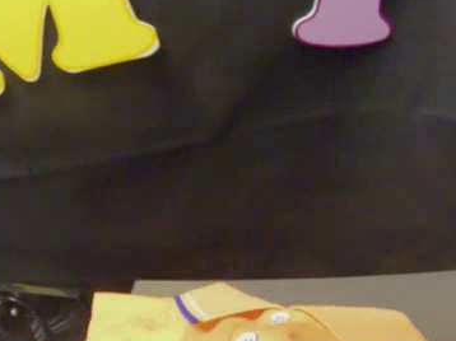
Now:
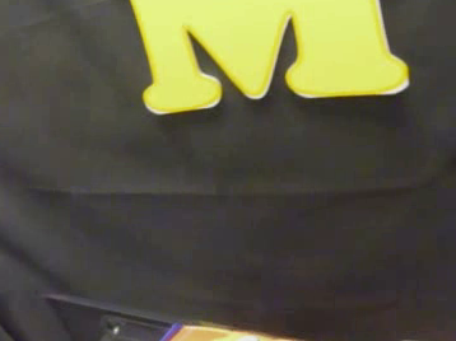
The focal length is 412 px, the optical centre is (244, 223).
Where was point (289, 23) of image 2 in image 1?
[47, 9]
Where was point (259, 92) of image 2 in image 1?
[33, 75]
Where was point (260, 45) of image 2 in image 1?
[27, 33]
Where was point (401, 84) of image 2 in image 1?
[153, 46]
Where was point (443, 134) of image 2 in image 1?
[210, 89]
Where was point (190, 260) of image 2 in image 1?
[20, 242]
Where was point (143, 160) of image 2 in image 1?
out of view
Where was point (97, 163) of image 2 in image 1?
out of view
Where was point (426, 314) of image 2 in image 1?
[251, 271]
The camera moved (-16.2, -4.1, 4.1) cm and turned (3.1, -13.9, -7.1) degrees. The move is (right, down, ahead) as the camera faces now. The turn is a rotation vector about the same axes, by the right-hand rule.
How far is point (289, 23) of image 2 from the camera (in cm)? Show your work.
Match in image 1: (47, 9)
Lens distortion: too large to triangulate
Estimated depth ≈ 44.6 cm
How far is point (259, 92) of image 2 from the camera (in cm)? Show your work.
Match in image 1: (33, 75)
Lens distortion: too large to triangulate
Estimated depth ≈ 52.3 cm
